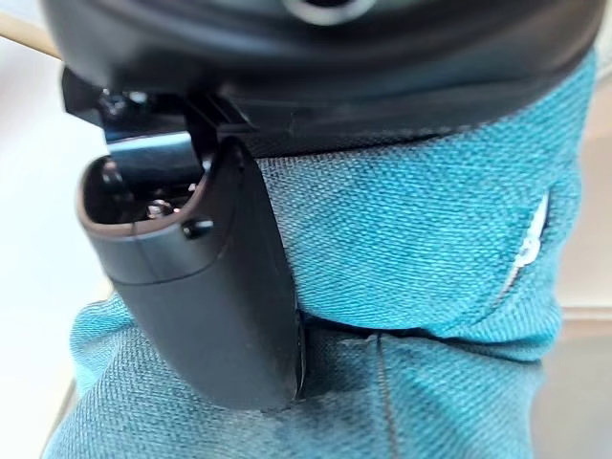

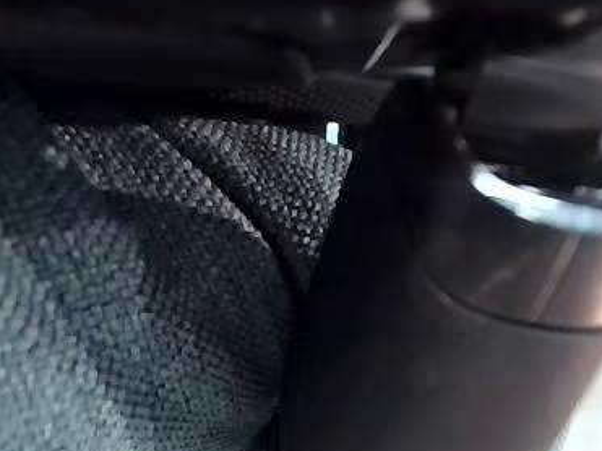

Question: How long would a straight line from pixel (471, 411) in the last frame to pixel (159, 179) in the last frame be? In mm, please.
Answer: 49

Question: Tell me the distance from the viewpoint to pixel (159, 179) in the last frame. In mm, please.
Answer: 63

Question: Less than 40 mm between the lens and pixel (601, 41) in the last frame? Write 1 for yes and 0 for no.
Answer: 0

